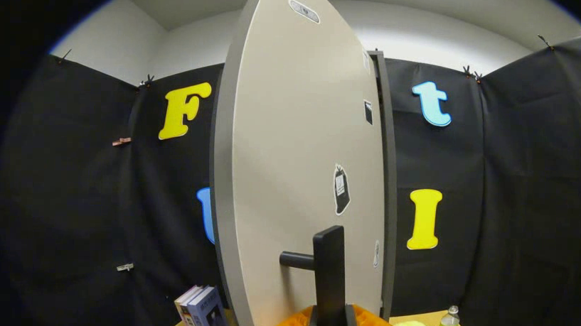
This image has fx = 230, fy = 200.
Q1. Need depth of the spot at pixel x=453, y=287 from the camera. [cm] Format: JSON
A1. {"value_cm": 75.1}

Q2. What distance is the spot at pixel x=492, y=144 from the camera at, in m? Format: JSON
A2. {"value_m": 0.786}

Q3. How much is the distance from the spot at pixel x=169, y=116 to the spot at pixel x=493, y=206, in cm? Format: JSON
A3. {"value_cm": 165.8}

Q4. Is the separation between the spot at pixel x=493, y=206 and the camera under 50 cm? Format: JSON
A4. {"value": false}

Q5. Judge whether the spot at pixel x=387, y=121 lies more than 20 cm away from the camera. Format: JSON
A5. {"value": true}

